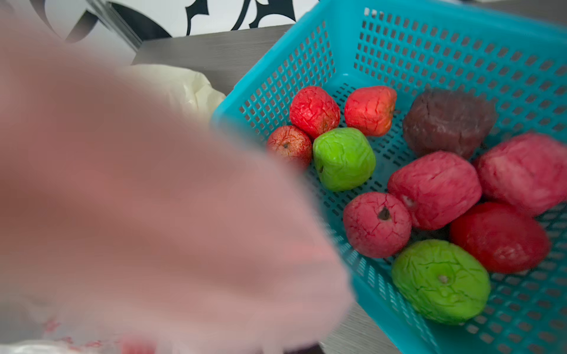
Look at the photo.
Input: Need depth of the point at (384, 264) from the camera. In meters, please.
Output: 0.225 m
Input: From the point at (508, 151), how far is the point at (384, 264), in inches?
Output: 6.0 in
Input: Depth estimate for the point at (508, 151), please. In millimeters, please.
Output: 182 mm
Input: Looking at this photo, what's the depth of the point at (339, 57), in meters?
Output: 0.314 m
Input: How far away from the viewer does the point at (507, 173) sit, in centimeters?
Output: 17.6 cm
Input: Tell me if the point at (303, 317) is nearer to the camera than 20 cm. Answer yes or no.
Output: yes
